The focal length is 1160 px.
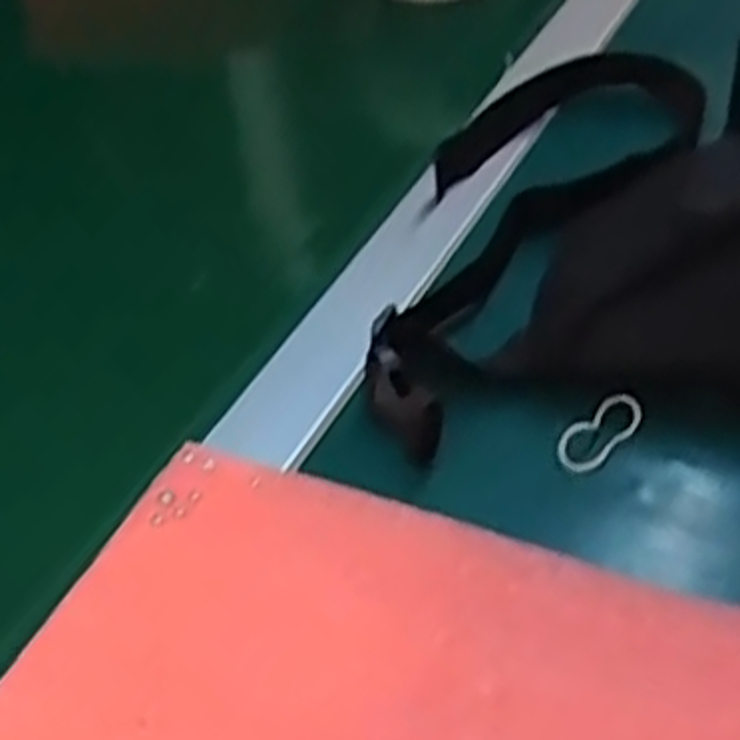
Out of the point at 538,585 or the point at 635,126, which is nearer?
the point at 538,585

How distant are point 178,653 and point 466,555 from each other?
10.1 centimetres

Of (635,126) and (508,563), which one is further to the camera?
(635,126)

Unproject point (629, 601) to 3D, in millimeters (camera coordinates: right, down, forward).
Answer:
(84, 75, 381)

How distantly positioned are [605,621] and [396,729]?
0.078 meters

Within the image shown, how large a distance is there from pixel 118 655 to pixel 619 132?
1.371 ft

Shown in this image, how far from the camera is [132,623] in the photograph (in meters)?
0.385

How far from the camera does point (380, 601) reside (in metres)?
0.379

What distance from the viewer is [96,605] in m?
0.393

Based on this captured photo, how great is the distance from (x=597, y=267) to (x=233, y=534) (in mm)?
189

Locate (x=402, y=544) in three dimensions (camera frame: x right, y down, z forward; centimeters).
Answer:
(1.1, 5.9, 39.9)

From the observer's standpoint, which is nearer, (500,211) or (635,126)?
(500,211)

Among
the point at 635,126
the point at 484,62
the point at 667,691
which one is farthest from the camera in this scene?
the point at 484,62

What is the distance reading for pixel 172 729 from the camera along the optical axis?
355 mm

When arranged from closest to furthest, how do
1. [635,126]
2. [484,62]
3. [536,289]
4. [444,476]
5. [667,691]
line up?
[667,691]
[444,476]
[536,289]
[635,126]
[484,62]

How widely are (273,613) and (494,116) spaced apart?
1.061 ft

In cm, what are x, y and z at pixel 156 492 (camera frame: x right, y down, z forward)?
(-7.9, 4.5, 42.8)

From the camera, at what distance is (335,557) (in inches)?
15.55

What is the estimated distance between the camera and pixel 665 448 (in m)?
0.442

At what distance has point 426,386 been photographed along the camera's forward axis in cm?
44.8

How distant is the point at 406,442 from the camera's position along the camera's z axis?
447 mm

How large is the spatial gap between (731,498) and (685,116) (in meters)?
0.281

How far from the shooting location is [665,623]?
0.376m
